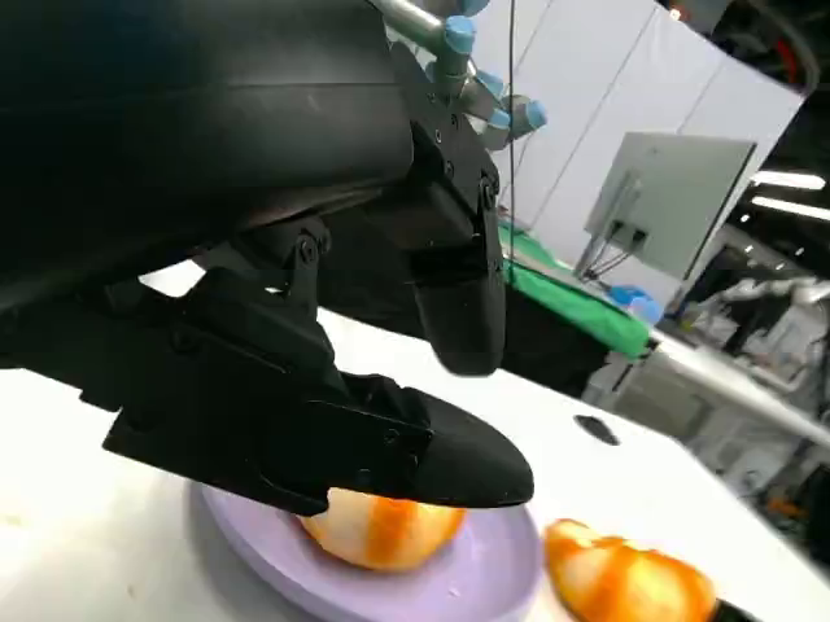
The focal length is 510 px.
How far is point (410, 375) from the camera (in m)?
0.500
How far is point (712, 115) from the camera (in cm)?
210.8
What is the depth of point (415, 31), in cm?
112.4
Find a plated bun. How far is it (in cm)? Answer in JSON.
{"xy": [384, 529], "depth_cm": 22.7}
